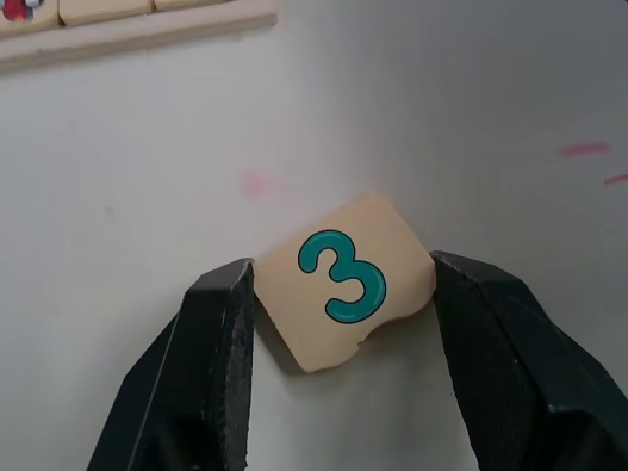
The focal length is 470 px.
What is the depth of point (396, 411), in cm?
9.1
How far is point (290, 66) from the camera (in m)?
0.132
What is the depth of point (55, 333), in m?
0.097
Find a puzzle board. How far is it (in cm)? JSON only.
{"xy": [6, 1], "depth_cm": 13.7}
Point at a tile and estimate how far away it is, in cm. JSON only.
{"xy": [353, 274], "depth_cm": 10.2}
